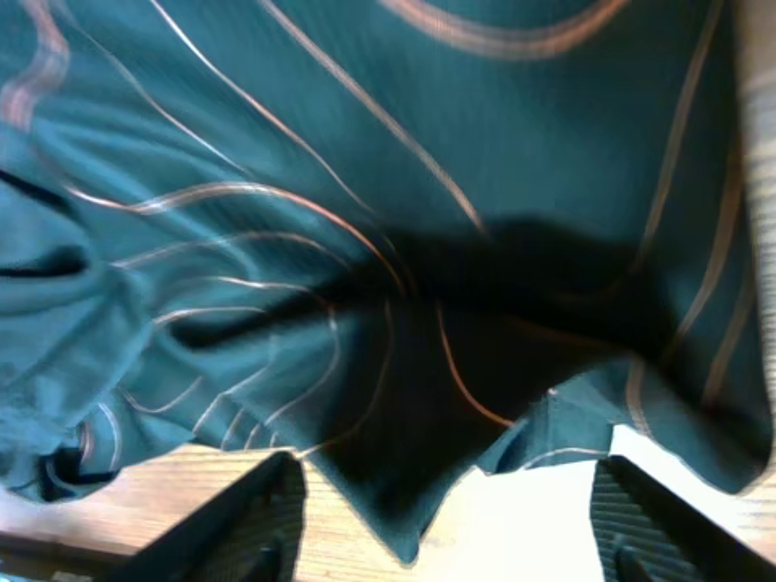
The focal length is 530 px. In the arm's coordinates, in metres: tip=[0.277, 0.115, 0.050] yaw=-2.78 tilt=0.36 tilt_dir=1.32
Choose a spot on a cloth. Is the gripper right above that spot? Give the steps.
Cloth: at (341, 231)
Going straight down, the gripper lands at: (491, 290)
Offset right in the image ≈ -0.041 m
Offset up in the image ≈ 0.010 m
Image right, in the arm's axes = (cos(yaw), sin(yaw)) = (cos(-2.78), sin(-2.78)) = (-0.935, -0.354)
Image up, in the arm's axes = (-sin(yaw), cos(yaw)) = (0.354, -0.935)
Move = offset right × image right + offset up × image up = -0.041 × (-0.935, -0.354) + 0.010 × (0.354, -0.935) = (0.042, 0.005) m
New position = tip + move = (0.277, 0.115) + (0.042, 0.005) = (0.319, 0.120) m
Length of the move = √(0.042² + 0.005²) = 0.042 m
Lined up (within 0.02 m)? 0.042 ≥ 0.02, so no
